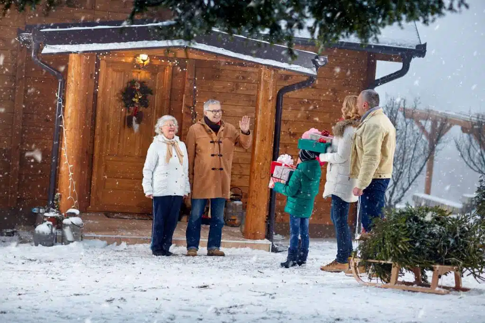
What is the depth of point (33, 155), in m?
18.046
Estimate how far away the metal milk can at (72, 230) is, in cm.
1454.5
